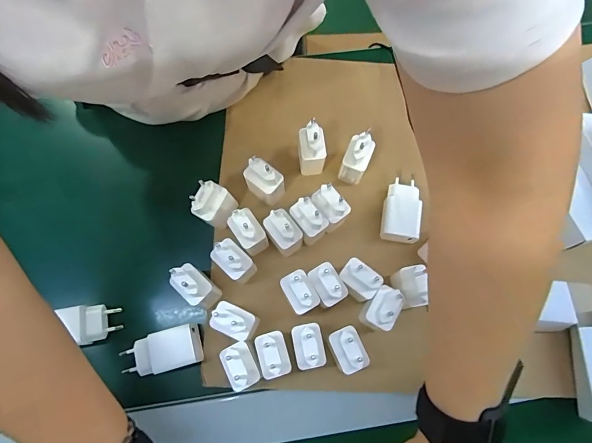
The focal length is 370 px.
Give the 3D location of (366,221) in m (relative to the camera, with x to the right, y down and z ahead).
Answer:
(0.083, 0.000, 0.434)

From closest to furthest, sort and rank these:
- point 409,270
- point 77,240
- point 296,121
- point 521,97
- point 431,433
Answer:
point 521,97 → point 431,433 → point 409,270 → point 77,240 → point 296,121

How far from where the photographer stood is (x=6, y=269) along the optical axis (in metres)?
0.267

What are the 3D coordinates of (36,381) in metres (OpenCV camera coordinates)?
(-0.187, 0.115, 0.265)

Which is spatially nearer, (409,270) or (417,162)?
(409,270)

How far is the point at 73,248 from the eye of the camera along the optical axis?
394 mm

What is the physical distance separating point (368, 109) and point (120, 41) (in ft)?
1.048

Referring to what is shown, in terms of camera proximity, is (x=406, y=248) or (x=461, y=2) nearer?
(x=461, y=2)

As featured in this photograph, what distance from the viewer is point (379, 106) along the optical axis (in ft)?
1.535

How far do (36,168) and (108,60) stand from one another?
0.235m

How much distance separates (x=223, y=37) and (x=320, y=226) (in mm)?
203

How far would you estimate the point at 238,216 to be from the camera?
14.26 inches

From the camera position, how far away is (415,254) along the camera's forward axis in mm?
416

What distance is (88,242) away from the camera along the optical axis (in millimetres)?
405

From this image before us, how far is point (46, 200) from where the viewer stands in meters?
0.391

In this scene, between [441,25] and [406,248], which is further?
[406,248]

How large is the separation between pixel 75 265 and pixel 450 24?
15.79 inches

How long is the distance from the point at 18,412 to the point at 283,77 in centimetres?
43.2

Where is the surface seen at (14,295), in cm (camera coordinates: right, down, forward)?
(-20.4, 5.4, 26.6)

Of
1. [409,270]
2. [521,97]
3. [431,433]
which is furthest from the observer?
[409,270]

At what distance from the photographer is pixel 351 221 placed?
436 millimetres

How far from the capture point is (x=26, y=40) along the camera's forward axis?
0.182 meters

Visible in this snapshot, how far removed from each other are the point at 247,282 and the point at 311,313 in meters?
0.079
